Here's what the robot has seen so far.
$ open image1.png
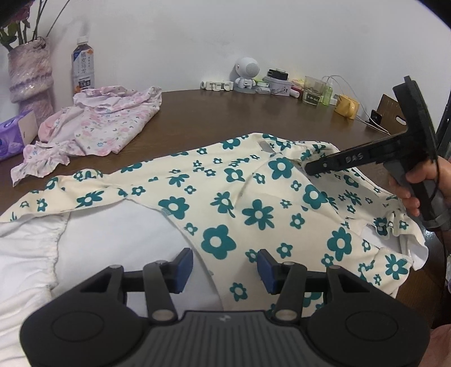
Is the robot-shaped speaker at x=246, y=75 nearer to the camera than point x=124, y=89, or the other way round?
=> point x=124, y=89
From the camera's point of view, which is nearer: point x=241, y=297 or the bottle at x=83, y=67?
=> point x=241, y=297
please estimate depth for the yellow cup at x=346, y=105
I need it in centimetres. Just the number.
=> 63.8
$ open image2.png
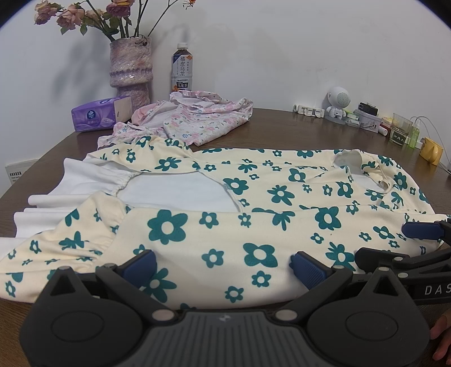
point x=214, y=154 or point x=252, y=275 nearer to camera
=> point x=252, y=275
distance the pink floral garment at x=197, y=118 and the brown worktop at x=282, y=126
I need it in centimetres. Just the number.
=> 20.4
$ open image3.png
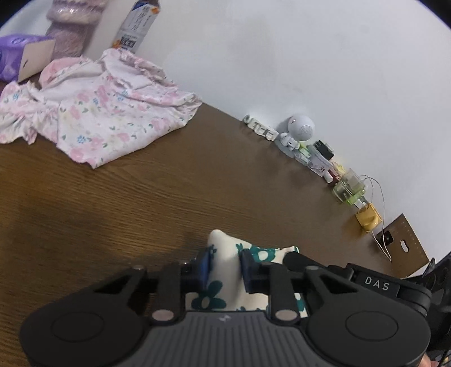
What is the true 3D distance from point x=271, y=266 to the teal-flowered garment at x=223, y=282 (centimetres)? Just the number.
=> 5.1
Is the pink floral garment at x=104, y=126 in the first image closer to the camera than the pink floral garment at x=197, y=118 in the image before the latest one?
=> yep
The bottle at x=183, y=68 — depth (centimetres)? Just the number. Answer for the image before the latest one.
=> 49.5
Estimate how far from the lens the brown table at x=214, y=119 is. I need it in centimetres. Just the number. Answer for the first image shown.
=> 41.0
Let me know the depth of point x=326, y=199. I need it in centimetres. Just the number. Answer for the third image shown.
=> 55.5
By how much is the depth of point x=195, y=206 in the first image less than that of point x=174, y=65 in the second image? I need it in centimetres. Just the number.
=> 28.4
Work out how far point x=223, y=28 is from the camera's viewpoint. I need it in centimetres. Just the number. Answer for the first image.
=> 50.8
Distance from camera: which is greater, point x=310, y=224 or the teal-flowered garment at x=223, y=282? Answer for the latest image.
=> point x=310, y=224
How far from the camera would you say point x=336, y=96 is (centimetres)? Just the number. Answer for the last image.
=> 54.8
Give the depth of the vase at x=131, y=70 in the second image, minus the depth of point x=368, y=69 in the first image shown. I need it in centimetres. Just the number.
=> -41.7
